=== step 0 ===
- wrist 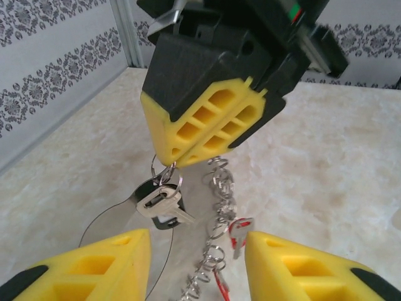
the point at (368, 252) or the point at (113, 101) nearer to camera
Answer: The point at (368, 252).
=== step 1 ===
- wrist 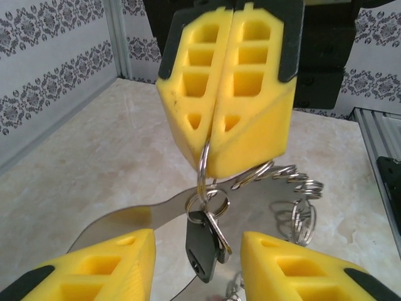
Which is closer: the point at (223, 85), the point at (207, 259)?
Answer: The point at (223, 85).
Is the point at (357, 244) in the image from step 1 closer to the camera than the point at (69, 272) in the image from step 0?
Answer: No.
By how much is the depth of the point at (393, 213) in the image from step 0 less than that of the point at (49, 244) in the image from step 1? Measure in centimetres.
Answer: 5.3 centimeters.
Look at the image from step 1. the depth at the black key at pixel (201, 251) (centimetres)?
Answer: 11.3 centimeters.
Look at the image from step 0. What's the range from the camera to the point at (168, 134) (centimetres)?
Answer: 11.6 centimeters.
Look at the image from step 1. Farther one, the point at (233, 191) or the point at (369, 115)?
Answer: The point at (369, 115).
